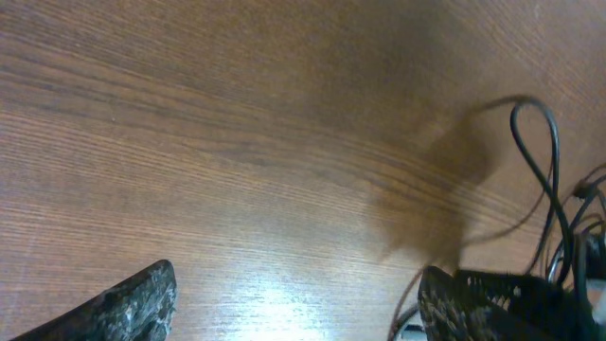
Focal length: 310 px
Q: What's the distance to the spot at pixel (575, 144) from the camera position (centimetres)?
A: The image puts the spot at pixel (575, 144) at a depth of 41.4 centimetres.
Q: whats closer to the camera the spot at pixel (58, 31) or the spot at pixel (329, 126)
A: Between the spot at pixel (58, 31) and the spot at pixel (329, 126), the one closer to the camera is the spot at pixel (58, 31).
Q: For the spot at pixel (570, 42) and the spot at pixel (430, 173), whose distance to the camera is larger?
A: Comparing the spot at pixel (430, 173) and the spot at pixel (570, 42), the more distant object is the spot at pixel (570, 42).
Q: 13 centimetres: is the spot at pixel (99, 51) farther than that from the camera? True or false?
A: true
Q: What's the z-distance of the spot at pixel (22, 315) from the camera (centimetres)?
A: The camera sees the spot at pixel (22, 315) at a depth of 17.3 centimetres.
